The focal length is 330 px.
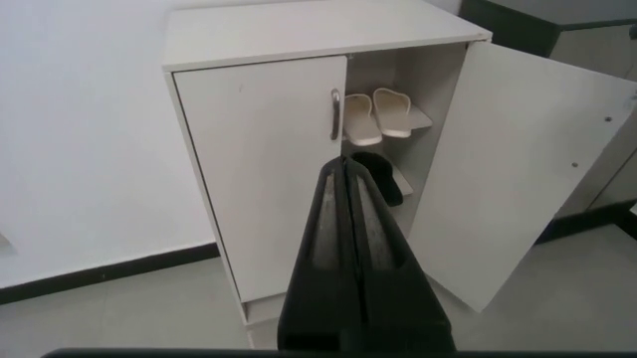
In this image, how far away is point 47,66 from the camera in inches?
25.65

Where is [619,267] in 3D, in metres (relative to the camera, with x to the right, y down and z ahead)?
(1.181, 0.324, 1.255)

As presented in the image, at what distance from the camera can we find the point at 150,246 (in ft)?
3.453

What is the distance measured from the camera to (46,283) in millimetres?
1016

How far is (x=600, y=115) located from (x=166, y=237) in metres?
1.112

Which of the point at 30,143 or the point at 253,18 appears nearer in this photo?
the point at 253,18

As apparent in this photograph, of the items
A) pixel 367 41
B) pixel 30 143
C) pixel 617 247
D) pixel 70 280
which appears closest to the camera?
pixel 367 41

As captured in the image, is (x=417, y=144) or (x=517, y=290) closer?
(x=417, y=144)

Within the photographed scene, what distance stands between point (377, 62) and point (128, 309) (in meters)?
1.065

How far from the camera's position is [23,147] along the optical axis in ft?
2.427

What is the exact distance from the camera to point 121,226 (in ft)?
3.167

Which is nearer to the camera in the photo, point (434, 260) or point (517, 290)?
point (434, 260)

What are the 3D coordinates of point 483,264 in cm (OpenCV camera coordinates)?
(40.3, 19.4, 78.5)

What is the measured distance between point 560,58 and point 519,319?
0.864m

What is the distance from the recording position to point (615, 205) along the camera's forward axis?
1312 mm

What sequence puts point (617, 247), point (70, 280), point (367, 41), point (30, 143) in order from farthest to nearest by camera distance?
point (617, 247) → point (70, 280) → point (30, 143) → point (367, 41)

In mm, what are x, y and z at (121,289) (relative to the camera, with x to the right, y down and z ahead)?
(-648, 350, 1067)

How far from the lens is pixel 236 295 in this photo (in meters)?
0.843

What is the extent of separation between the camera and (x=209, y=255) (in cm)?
114.7

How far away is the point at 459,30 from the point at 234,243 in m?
0.600

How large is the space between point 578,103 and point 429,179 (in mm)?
344

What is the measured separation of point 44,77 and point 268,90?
524 mm

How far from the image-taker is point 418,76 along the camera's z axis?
2.584ft
